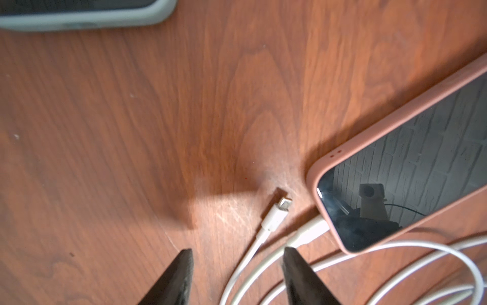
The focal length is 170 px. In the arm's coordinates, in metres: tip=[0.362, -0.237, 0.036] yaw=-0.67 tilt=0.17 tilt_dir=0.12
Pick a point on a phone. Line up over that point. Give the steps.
Phone: at (408, 171)
Spot straight below the gripper: (237, 227)
Error right in the picture ~ 0.104 m
Error up in the picture ~ 0.036 m
Picture right, in the arm's axes = (cos(yaw), sin(yaw)) = (cos(-0.67), sin(-0.67)) = (0.784, -0.621)
Picture up, in the arm's axes = (-sin(yaw), cos(yaw)) = (0.621, 0.784)
Move = error right * picture right + error up * picture up = 0.104 * (0.784, -0.621) + 0.036 * (0.621, 0.784) = (0.104, -0.036) m
New position = tip + move = (0.362, -0.237) + (0.104, -0.036) = (0.466, -0.273) m
Length of the move = sqrt(0.104**2 + (-0.036)**2) = 0.110 m
Lined up already (within 0.02 m)? 0.110 >= 0.02, so no
